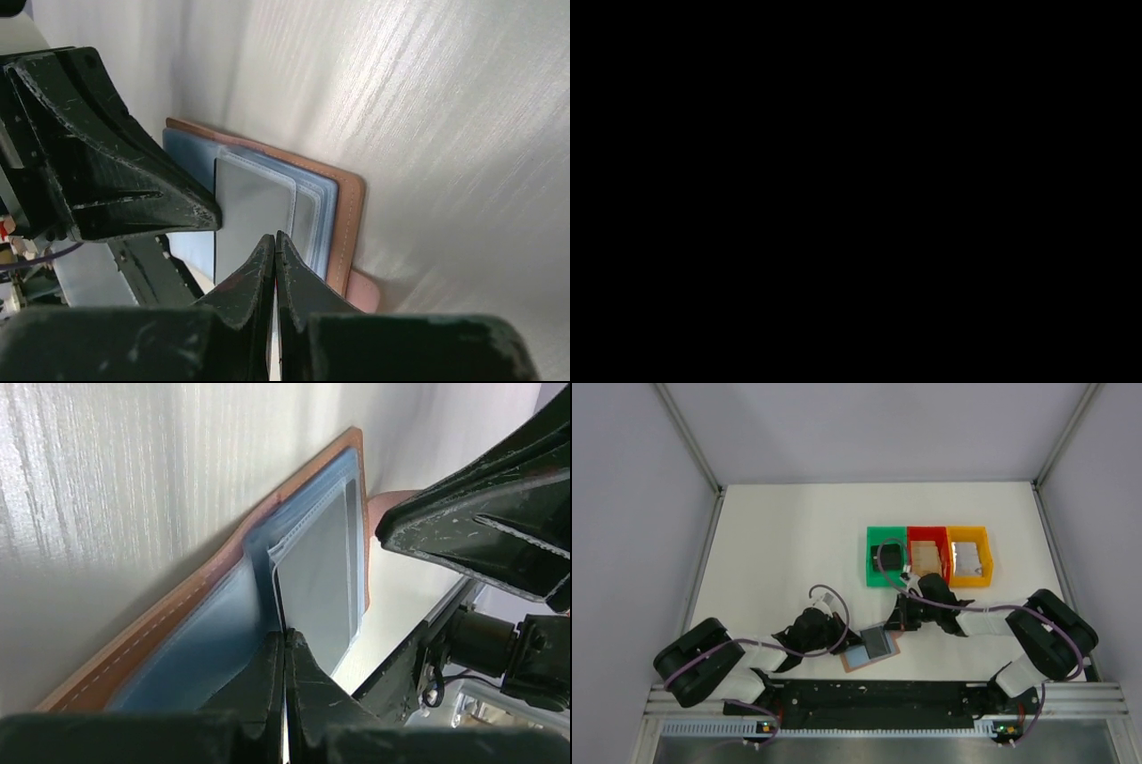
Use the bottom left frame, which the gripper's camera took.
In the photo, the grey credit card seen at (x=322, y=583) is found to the right of the gripper.
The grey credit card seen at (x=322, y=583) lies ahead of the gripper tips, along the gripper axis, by 2.8 cm.
